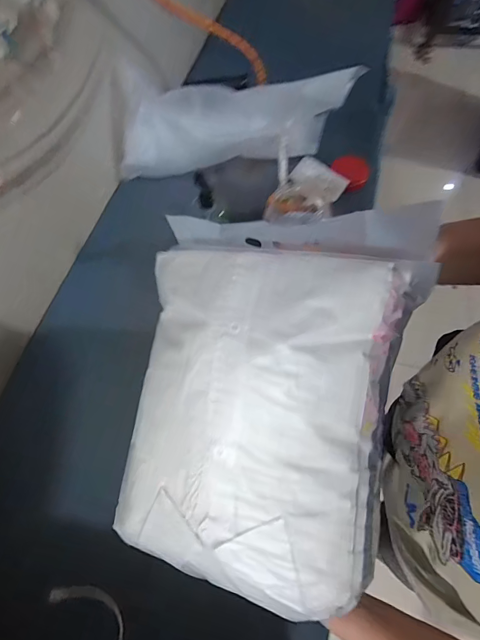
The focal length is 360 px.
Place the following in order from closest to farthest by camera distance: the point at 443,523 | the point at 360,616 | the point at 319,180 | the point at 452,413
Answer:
the point at 443,523 < the point at 452,413 < the point at 360,616 < the point at 319,180

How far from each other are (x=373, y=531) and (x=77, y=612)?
494 millimetres

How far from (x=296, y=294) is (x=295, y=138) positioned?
65.0 cm

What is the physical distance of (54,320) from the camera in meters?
0.708

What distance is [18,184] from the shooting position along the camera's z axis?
59.8 centimetres

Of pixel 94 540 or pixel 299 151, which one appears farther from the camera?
pixel 299 151

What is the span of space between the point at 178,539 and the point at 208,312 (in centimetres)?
21.3

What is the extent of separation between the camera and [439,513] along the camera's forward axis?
0.928 feet

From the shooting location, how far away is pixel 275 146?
0.824 metres

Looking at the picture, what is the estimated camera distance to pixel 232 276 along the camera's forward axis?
0.332 m

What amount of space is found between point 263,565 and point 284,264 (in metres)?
0.265

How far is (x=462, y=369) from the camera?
29.2 cm

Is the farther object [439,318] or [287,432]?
[439,318]

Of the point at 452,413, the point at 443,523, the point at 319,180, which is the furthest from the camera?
the point at 319,180

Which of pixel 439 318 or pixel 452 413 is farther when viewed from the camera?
pixel 439 318

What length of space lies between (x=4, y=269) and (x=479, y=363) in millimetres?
685

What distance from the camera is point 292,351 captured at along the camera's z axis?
0.297m

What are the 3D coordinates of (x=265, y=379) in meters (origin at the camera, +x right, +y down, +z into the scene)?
(0.021, 0.050, 0.298)

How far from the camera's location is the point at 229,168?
850 mm

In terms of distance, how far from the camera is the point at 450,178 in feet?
7.142

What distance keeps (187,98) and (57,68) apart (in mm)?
249

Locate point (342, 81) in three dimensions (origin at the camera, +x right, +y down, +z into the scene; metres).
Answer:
(0.246, -0.571, 0.854)

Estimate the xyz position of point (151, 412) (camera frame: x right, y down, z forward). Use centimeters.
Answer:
(-8.6, 9.0, 34.5)
